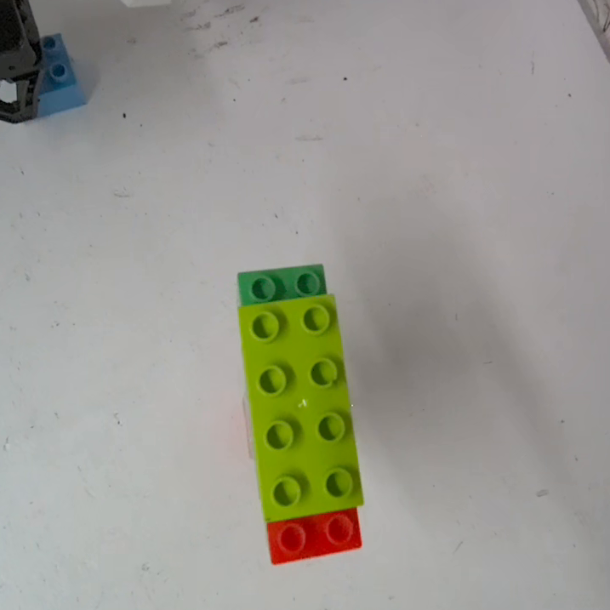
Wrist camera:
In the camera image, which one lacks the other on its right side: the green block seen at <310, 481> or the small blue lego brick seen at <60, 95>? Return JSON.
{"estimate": "the green block"}
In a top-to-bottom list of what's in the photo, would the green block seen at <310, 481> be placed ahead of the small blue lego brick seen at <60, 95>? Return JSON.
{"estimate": "no"}
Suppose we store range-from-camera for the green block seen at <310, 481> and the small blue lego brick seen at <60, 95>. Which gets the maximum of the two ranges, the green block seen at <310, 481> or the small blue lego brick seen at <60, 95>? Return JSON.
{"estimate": "the small blue lego brick"}
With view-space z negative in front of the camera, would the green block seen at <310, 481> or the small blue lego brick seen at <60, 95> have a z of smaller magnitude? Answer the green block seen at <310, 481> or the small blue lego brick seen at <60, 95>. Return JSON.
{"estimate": "the green block"}
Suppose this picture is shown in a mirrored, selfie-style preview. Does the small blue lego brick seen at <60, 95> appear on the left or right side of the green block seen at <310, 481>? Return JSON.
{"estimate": "right"}
